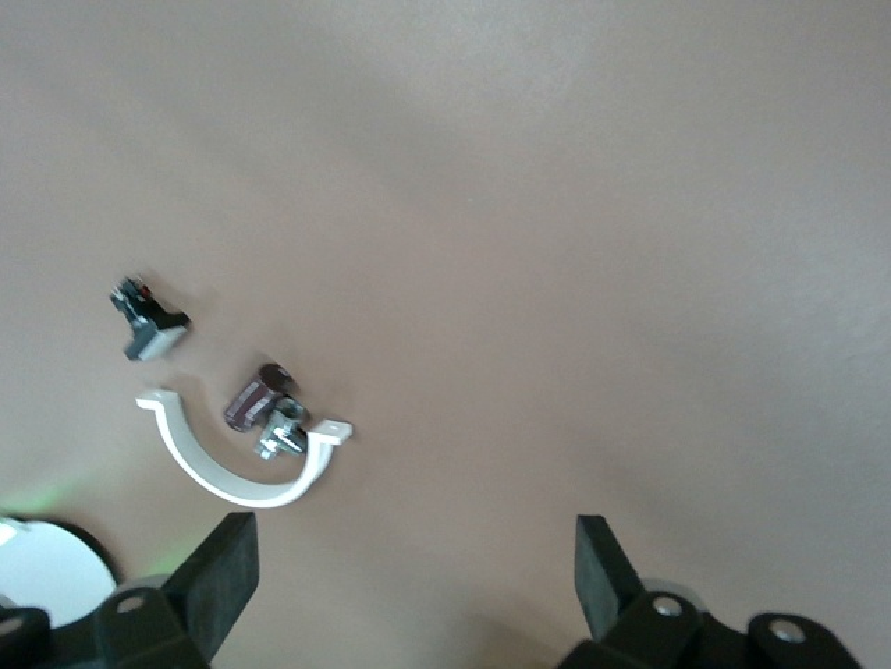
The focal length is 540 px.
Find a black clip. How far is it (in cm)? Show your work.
Location: (146, 318)
Edge pixels: (112, 302), (172, 347)
Size in the image = sqrt((172 - 112)**2 + (347 - 302)**2) = 75 px
Actual size ~ 6.0 cm
Depth = focal length * actual size / size in the image = 540 * 6.0 / 75 = 43.2 cm
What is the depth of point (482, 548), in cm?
45.4
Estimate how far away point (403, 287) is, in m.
0.39
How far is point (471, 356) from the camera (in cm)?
39.8
